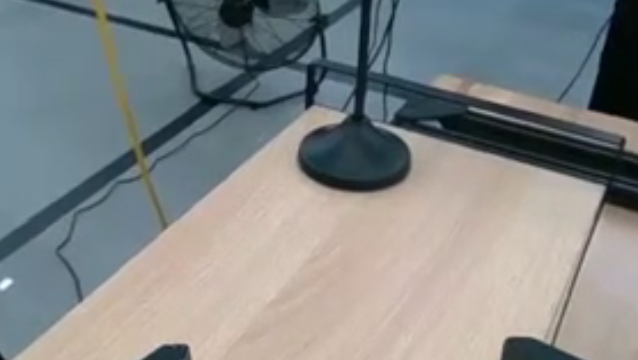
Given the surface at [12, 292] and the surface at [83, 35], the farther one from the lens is the surface at [83, 35].
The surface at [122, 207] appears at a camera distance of 2.01 m.
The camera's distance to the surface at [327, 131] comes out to 0.47 m.
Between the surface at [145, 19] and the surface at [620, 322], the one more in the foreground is the surface at [620, 322].
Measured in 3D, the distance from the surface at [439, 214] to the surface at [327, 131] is 0.09 m.
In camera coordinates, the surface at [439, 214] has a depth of 0.42 m.
